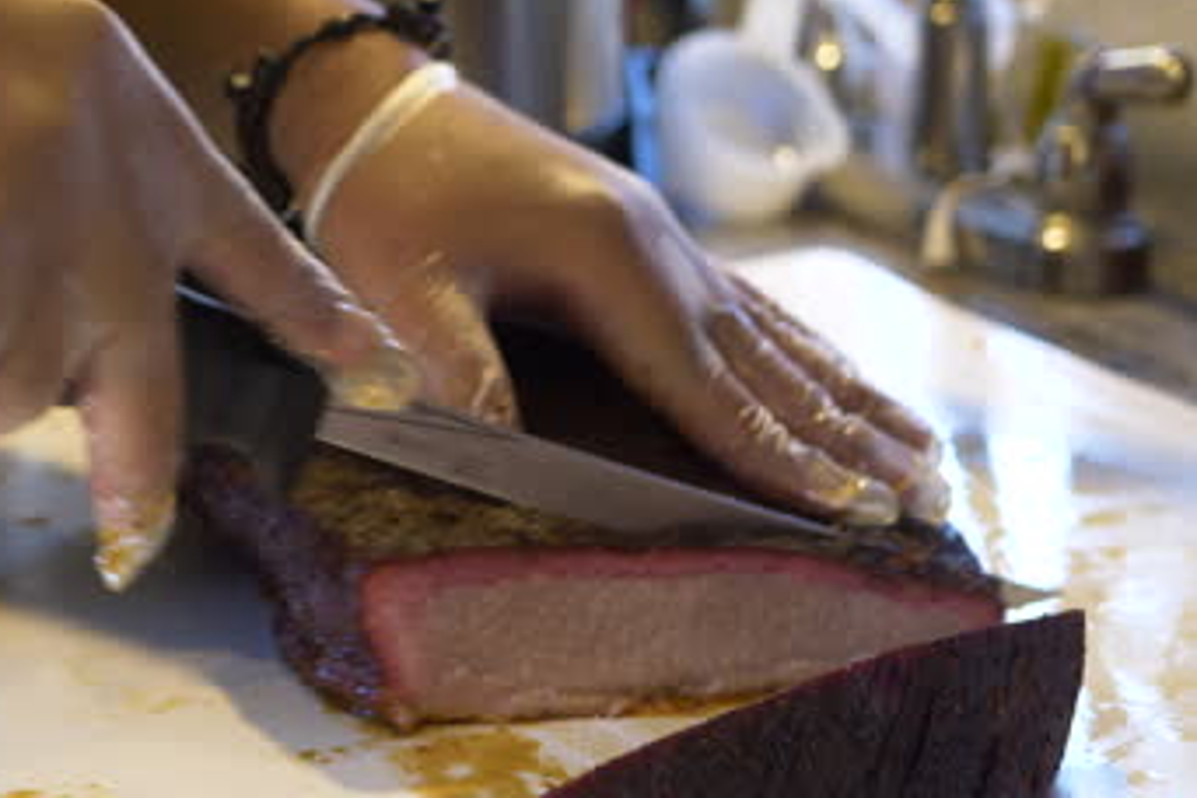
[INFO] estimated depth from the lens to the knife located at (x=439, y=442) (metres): 0.767
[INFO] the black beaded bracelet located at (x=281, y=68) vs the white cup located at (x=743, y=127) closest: black beaded bracelet
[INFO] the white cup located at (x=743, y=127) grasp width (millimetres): 67
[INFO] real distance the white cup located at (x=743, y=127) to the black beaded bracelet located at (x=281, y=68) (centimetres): 34.8
